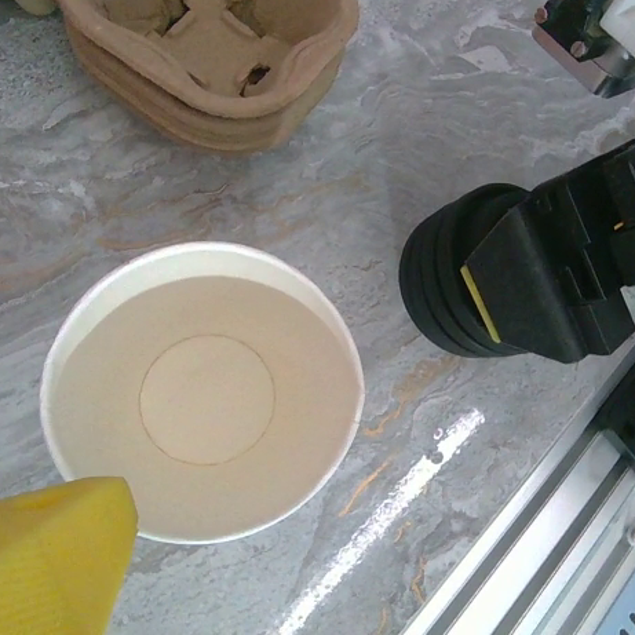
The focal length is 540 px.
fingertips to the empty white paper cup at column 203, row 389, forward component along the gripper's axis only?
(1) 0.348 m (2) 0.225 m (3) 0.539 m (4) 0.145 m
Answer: 4
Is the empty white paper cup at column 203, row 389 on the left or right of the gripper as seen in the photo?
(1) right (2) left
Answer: 2
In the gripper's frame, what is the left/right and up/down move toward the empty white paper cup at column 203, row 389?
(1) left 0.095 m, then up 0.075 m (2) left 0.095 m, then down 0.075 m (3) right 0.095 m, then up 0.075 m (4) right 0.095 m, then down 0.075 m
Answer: 2
